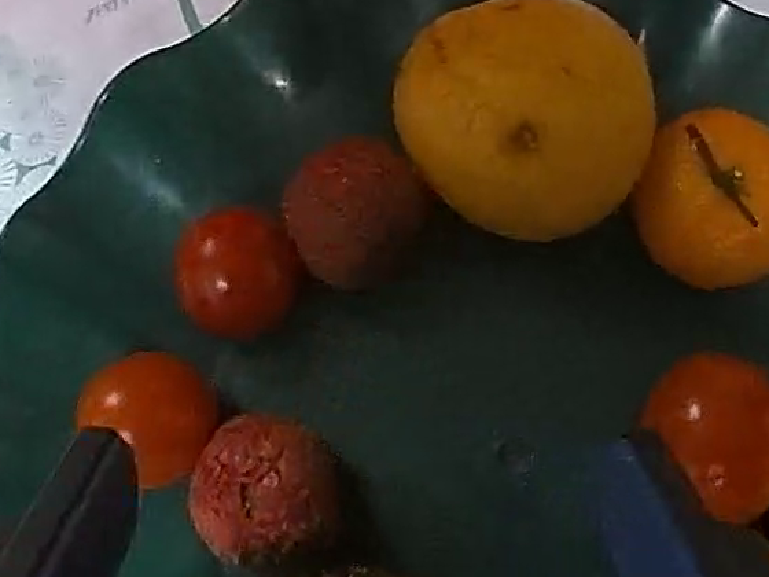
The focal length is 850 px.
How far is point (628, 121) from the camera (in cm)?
16.2
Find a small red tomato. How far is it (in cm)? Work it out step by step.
Position in the image: (148, 415)
Edges: (102, 368), (199, 455)
Span in pixels = sqrt((199 - 102)^2 + (455 - 368)^2) = 130 px
Actual span: about 2.6 cm
Distance from the camera = focal length * actual span / span in pixels = 850 * 2.6 / 130 = 17.0 cm
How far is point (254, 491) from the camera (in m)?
0.15
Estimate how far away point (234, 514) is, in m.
0.15
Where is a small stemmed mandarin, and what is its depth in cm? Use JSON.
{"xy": [716, 195], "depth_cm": 16.2}
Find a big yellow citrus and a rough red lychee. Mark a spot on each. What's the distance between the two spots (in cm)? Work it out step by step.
Big yellow citrus: pixel (523, 113), depth: about 15.6 cm
Rough red lychee: pixel (265, 488), depth: about 15.3 cm
Gap across the image: about 8.5 cm
Depth gap = 15.6 - 15.3 = 0.3 cm
Distance = sqrt(gap across the image^2 + depth gap^2) = sqrt(8.5^2 + 0.3^2) = 8.5 cm
